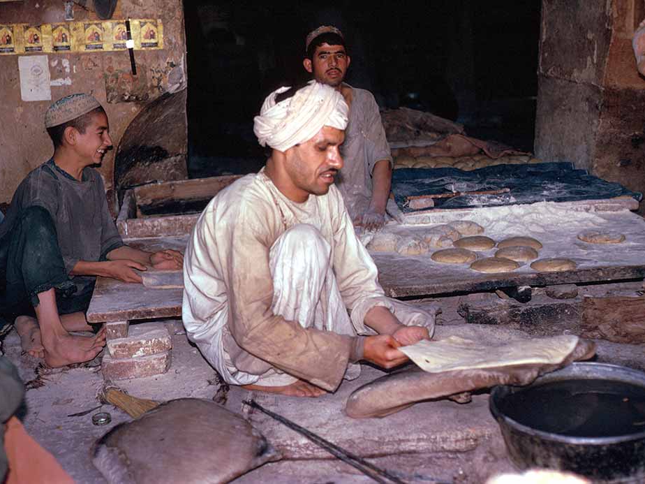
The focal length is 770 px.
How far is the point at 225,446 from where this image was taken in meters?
2.81

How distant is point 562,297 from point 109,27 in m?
3.49

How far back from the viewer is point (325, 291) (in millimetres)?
3172

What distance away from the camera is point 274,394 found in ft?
10.6

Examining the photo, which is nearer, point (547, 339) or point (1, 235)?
point (547, 339)

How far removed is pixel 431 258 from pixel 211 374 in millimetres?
1371

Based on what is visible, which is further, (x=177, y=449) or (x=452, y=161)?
(x=452, y=161)

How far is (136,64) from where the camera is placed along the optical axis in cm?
541

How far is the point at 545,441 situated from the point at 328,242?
122 centimetres

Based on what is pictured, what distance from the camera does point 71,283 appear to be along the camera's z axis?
4183 mm

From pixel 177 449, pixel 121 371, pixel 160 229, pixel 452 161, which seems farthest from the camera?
pixel 452 161

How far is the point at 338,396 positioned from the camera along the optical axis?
127 inches

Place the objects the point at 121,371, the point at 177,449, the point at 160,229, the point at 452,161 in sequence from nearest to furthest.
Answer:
the point at 177,449 < the point at 121,371 < the point at 160,229 < the point at 452,161

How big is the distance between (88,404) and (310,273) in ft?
4.32

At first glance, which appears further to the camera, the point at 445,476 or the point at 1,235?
the point at 1,235

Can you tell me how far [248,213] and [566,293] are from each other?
6.54 feet

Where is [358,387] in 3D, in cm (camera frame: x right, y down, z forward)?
(15, 61, 327)

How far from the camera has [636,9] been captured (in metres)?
5.33

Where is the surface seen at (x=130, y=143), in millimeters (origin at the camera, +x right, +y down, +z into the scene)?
(-1418, -726, 5691)

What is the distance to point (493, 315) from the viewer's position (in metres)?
4.03

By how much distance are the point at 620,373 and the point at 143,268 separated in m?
2.43

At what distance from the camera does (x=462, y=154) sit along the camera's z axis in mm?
7262

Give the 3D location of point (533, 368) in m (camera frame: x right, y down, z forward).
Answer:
(0.73, 0.44, 2.67)
